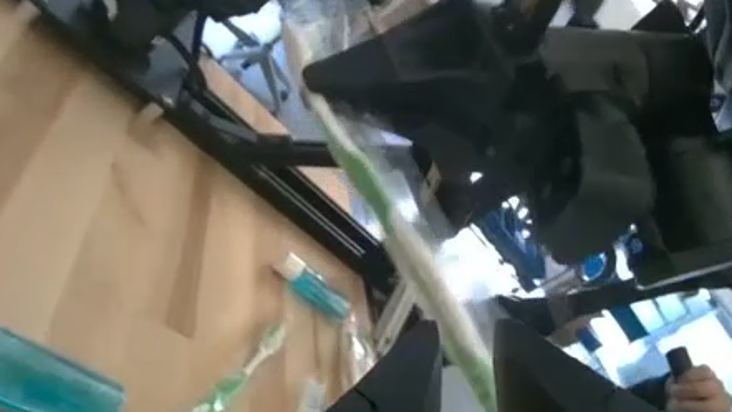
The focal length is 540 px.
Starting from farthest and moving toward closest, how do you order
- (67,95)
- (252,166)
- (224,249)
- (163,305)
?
(252,166) → (224,249) → (67,95) → (163,305)

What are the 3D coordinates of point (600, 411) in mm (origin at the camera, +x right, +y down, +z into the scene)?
(30, 26, 63)

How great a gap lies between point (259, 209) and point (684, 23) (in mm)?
404

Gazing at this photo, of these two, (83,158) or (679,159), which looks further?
(83,158)

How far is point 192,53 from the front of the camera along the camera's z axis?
52.6 cm

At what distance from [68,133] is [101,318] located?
14.4 centimetres

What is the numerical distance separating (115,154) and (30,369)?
0.678 ft

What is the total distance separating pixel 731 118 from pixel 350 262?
467mm

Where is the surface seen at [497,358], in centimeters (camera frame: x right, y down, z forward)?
(2.4, 2.8, 9.5)

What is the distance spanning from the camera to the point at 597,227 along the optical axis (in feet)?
0.71

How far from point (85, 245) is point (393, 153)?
0.23 m

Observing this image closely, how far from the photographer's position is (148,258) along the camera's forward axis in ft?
1.25

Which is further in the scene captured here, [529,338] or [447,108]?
[447,108]

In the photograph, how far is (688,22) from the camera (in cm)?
30.7

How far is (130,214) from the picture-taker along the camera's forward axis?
39.5 cm

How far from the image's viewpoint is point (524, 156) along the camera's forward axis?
23.1 centimetres

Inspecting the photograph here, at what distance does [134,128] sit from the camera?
46.0cm

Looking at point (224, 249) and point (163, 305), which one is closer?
point (163, 305)

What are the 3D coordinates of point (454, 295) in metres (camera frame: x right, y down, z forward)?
(0.029, 0.029, 0.172)

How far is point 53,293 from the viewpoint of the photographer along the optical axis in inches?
12.09

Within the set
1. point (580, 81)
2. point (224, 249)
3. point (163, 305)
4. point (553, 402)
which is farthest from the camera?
point (224, 249)

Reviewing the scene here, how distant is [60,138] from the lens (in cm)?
38.4

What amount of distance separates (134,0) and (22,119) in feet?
0.46
